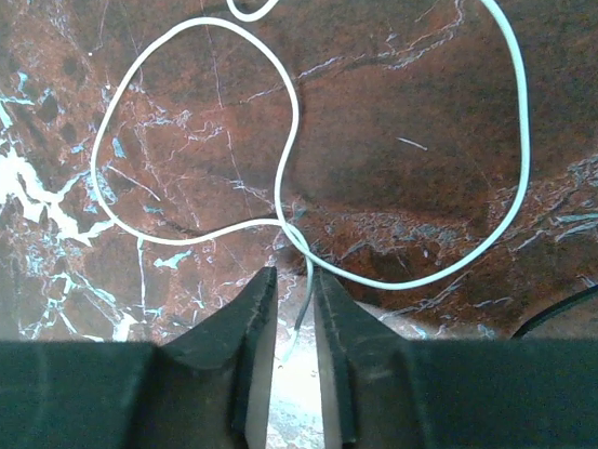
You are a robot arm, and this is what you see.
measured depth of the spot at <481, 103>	120 mm.
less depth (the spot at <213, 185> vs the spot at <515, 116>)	The spot at <515, 116>.
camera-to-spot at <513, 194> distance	121 mm.
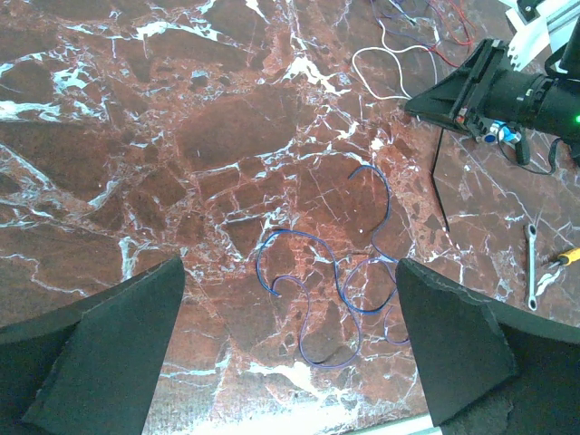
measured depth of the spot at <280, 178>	379 mm.
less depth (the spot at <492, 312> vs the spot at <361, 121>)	The spot at <492, 312>.
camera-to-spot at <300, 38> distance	439 mm.
